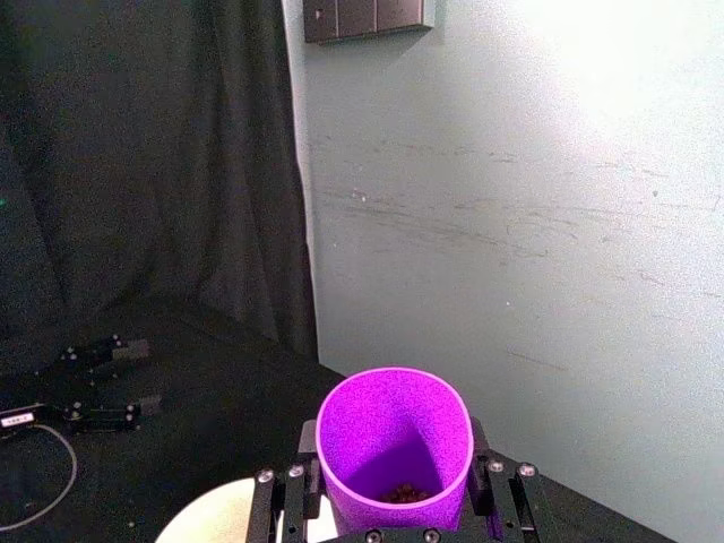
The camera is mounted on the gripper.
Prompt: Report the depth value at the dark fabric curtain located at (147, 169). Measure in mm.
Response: approx. 821 mm

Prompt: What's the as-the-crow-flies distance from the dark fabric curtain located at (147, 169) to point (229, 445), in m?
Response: approx. 0.558 m

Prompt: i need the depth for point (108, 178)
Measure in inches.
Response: approx. 31.0 in

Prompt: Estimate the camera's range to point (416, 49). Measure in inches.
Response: approx. 28.9 in

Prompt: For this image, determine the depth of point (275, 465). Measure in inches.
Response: approx. 18.8 in

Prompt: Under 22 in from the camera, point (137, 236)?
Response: no

